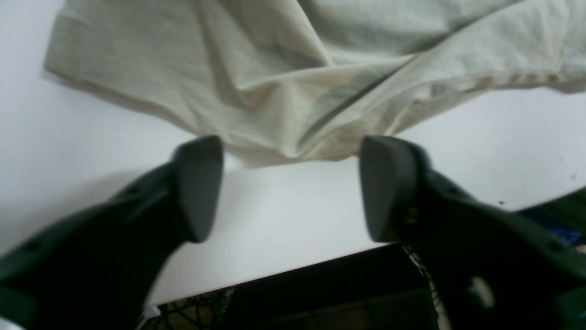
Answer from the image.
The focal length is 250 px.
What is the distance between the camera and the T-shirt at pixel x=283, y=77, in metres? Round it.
0.17 m
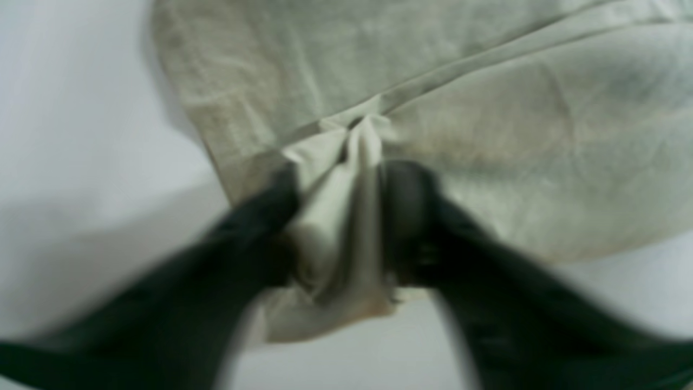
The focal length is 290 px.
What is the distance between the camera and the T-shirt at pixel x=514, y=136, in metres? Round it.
0.12 m
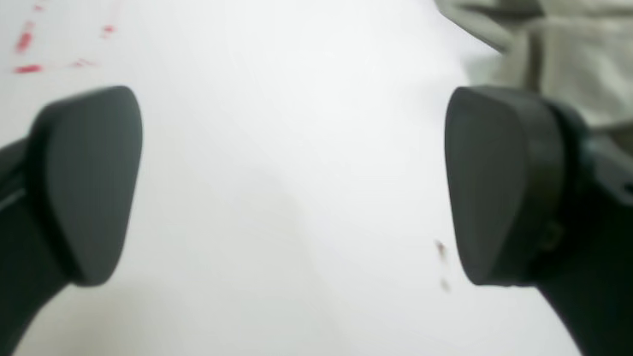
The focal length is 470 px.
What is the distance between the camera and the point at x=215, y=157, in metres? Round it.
0.27 m
